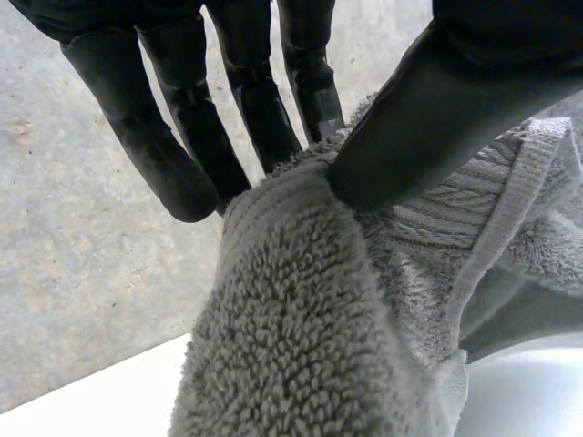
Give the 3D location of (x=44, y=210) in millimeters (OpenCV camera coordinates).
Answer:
(-390, -17, 557)

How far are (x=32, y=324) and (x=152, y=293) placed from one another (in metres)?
0.182

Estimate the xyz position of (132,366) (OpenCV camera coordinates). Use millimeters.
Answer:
(-269, 244, 597)

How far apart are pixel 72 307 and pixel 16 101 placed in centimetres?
33.0

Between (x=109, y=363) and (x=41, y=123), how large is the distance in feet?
1.344

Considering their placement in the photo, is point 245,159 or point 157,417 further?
point 245,159

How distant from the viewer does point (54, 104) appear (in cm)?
55.3

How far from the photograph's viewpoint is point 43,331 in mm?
567

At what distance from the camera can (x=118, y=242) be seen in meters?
0.608

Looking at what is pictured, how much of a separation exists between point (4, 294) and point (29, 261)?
0.192 ft

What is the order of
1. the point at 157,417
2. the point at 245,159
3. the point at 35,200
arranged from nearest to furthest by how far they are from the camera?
the point at 157,417 → the point at 35,200 → the point at 245,159

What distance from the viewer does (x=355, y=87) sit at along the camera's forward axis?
80.9 centimetres

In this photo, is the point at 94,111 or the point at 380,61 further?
the point at 380,61

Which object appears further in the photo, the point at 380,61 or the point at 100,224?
the point at 380,61

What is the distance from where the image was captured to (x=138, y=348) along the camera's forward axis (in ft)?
2.074

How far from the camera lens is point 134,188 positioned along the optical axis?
24.18 inches

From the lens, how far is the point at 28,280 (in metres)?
0.554

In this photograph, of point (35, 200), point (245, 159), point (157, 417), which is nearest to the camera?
point (157, 417)

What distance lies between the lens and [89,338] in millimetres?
597

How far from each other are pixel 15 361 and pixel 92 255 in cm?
19.5

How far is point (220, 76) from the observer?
0.664 m

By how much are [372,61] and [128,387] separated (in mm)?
812

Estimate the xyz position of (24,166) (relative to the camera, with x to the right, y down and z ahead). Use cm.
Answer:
(-41.0, -8.5, 54.1)
